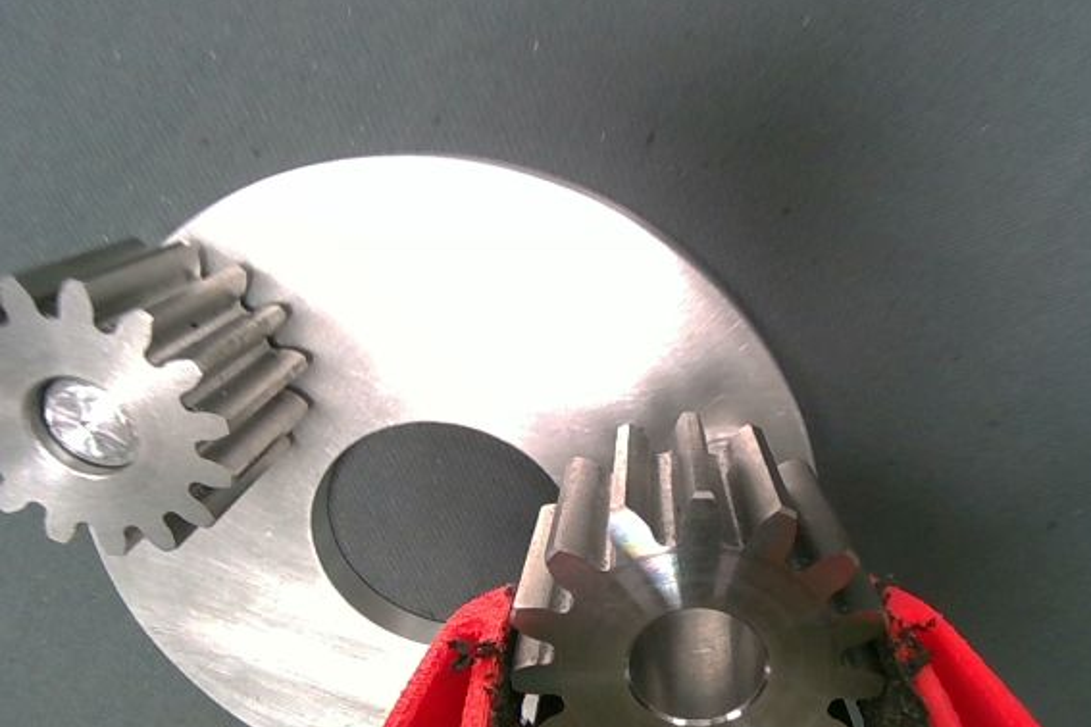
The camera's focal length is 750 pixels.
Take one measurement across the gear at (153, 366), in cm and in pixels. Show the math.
Actual size ≈ 4.2 cm
Endpoints: (153, 249), (153, 543)
Size in the image = 543 − 249 = 294 px
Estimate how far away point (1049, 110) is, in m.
0.11
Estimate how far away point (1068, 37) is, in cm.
10.5
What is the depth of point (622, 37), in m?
0.11
